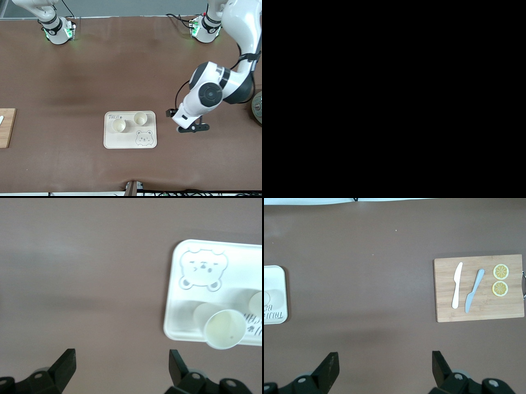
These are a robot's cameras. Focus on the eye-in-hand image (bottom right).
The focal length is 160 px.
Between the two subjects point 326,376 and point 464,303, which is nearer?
point 326,376

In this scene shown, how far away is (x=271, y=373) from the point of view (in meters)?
0.60

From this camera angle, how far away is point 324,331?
0.60m

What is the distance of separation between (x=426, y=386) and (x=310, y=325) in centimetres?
49.9

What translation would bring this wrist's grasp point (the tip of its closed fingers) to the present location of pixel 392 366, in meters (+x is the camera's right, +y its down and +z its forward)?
(0.000, 0.208, 0.436)

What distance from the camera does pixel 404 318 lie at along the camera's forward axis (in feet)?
1.96

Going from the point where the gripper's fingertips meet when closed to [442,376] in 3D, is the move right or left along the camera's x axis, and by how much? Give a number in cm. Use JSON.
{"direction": "right", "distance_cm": 4.5}

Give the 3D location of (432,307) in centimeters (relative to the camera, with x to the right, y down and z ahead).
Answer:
(13.7, 3.8, 59.7)

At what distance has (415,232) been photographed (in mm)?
594

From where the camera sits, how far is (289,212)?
0.59 metres

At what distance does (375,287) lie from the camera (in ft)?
1.96

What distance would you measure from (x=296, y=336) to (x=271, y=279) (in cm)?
23.8

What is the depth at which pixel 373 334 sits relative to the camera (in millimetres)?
599

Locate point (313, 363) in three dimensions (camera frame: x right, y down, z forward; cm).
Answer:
(-31.5, 25.7, 60.0)

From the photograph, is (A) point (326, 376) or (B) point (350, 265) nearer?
(A) point (326, 376)

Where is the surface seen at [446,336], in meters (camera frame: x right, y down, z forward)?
(0.191, 0.152, 0.599)

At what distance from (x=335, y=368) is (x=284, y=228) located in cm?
66.9

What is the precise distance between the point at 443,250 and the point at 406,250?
14.2cm

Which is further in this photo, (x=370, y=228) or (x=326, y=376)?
(x=370, y=228)

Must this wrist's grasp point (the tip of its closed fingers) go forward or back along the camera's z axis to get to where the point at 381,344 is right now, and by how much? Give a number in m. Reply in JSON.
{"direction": "forward", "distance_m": 0.435}

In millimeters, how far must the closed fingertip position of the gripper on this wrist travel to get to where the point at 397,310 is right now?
434

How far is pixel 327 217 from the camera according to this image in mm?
593

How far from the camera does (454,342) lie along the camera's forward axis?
1.965ft

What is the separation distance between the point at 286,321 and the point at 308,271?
20.9cm

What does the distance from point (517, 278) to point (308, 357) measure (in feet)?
2.77
